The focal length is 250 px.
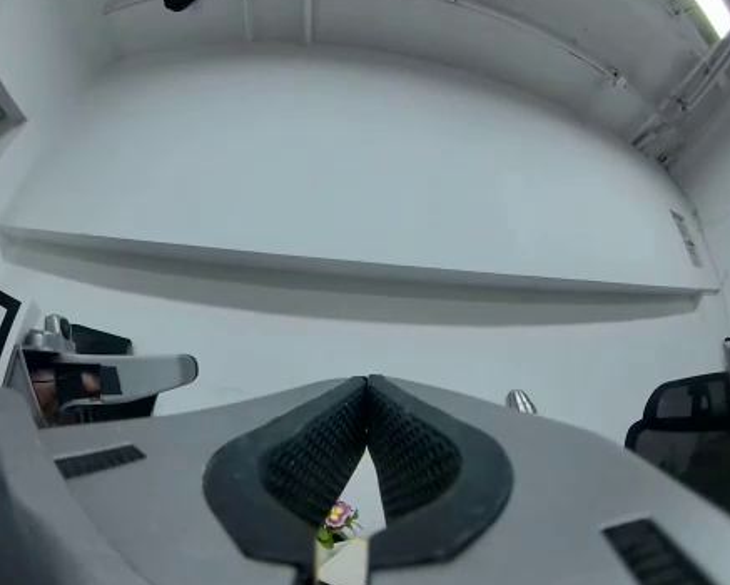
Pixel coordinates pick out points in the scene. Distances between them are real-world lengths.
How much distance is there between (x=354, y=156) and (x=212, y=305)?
802 millimetres

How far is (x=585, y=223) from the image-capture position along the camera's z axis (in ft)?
3.412

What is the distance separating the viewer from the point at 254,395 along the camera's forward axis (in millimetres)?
783

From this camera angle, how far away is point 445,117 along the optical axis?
3.673ft

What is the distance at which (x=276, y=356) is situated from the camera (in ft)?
2.720

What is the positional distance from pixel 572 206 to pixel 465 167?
0.656 m

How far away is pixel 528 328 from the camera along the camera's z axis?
0.994 meters

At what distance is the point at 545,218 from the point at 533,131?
0.774 meters

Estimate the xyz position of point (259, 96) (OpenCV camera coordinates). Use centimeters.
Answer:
(-54.5, -98.5, 99.5)

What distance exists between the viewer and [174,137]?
851 millimetres

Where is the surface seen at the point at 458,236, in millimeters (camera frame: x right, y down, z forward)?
(346, -200, 880)

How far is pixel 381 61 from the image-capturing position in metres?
1.259

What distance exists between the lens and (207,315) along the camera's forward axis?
831 mm

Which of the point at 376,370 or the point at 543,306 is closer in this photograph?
the point at 376,370

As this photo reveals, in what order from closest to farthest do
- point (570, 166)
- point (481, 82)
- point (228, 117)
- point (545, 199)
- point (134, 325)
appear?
point (134, 325), point (228, 117), point (545, 199), point (570, 166), point (481, 82)

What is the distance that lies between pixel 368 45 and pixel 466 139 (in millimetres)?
1100

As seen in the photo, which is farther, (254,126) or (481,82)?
(481,82)

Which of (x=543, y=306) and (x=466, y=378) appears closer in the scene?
(x=466, y=378)

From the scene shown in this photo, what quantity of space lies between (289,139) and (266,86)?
508 mm

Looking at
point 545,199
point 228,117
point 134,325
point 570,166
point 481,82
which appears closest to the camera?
point 134,325

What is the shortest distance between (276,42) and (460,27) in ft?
4.312

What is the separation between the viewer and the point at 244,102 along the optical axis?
96.8 centimetres

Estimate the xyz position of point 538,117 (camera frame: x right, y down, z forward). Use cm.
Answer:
(125.7, -119.8, 132.3)
